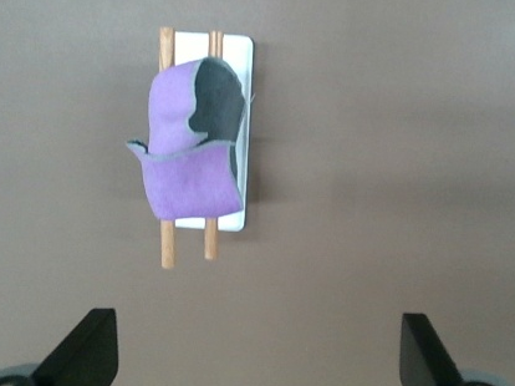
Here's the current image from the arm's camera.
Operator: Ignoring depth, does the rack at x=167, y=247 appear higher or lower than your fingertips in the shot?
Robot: higher
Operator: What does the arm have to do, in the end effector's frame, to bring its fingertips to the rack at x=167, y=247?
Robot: 4.6 inches to the left / 2.3 inches down / 12.9 inches forward
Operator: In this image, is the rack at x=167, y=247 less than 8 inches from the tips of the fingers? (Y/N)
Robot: N
